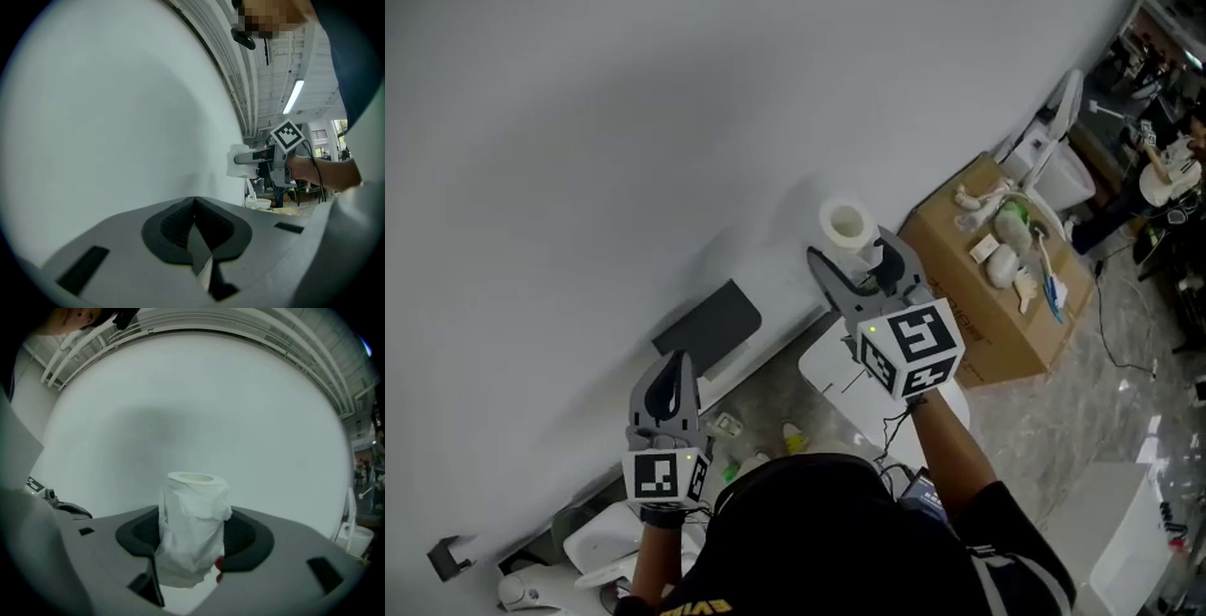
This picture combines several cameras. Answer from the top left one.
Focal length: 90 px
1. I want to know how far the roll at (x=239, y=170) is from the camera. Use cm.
Around 23.9 centimetres.
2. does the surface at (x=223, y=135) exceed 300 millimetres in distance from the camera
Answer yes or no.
yes
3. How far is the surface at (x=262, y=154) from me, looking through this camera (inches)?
The depth is 7.7 inches.
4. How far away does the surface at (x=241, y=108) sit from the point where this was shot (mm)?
I'd estimate 1776 millimetres.
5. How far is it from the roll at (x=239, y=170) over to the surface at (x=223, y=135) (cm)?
Best guess: 40.6 centimetres.
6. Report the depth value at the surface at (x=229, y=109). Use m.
Roughly 1.062 metres.
